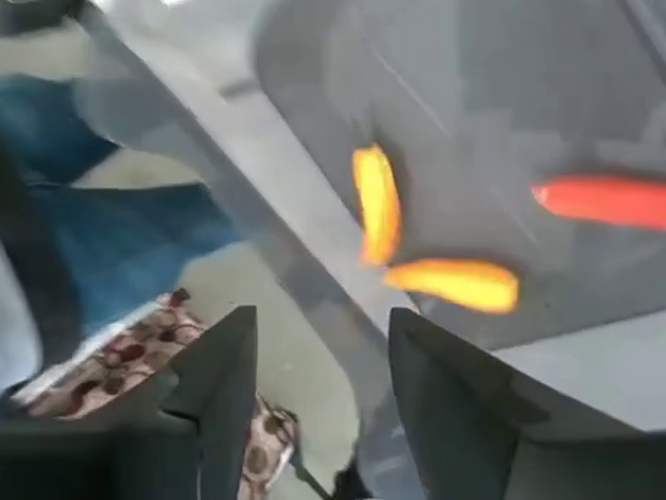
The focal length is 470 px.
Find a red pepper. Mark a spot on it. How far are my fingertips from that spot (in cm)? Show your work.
Where the fingertips would meet: pixel (329, 323), depth ~ 10.9 cm
Red pepper: pixel (621, 201), depth ~ 14.8 cm
Forward = object depth - fingertip depth = 14.8 - 10.9 = 3.9 cm
Right of the fingertips ~ 9.7 cm
Down from the fingertips ~ -3.2 cm
Total distance = sqrt(forward**2 + right**2 + down**2) = sqrt(3.9**2 + 9.7**2 + (-3.2)**2) = 10.9 cm
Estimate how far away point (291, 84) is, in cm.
20.5
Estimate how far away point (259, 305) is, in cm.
156.4
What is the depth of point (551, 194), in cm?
16.2
